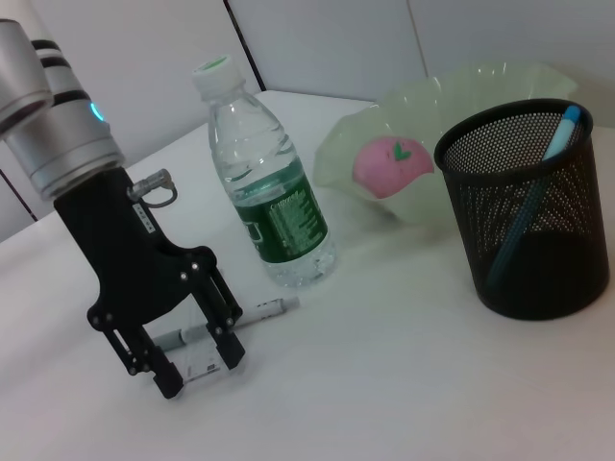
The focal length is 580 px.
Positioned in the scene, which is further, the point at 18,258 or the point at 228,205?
the point at 18,258

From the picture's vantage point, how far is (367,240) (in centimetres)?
48.5

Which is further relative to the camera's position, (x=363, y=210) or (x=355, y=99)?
(x=355, y=99)

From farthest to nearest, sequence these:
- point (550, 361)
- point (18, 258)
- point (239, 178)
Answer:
point (18, 258) > point (239, 178) > point (550, 361)

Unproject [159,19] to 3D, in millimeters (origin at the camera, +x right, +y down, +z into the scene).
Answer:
(-228, -312, 863)

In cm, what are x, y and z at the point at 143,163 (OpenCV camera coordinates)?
(-25.4, -10.2, 87.1)

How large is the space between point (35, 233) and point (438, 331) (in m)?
0.62

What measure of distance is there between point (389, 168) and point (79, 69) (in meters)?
0.56

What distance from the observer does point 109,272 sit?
0.35 metres

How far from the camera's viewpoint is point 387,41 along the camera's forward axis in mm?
657

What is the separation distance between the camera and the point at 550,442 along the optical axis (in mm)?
281

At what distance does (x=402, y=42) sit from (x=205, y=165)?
0.988 ft

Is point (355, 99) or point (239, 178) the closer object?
point (239, 178)

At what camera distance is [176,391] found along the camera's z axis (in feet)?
1.30

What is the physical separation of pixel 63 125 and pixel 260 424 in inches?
8.24

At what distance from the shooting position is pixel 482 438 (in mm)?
296

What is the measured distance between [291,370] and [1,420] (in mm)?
246

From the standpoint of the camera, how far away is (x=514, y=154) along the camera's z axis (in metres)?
0.36

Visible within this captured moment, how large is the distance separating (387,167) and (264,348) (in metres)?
0.17

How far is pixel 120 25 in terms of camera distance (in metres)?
0.84

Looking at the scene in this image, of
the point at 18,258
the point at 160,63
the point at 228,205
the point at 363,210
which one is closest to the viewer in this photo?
the point at 363,210

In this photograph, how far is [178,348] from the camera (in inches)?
17.85

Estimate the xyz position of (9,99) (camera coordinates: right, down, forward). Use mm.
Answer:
(-148, -64, 286)
